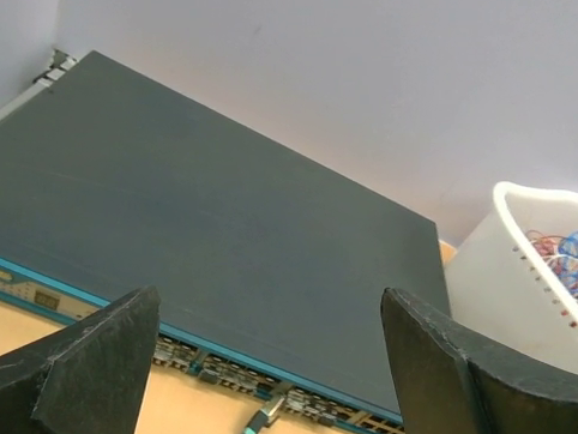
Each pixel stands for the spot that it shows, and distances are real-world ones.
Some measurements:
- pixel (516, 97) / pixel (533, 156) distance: 3.3 inches
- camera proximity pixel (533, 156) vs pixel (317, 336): pixel (317, 336)
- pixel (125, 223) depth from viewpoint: 14.1 inches
